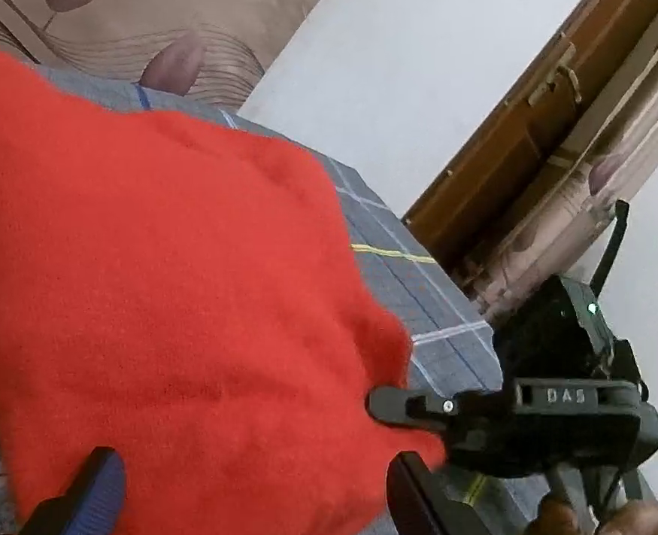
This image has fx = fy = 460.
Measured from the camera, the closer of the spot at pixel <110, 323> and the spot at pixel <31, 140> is the spot at pixel <110, 323>.
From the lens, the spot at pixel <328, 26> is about 18 inches away.
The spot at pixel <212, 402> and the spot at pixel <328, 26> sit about 18 inches from each other.
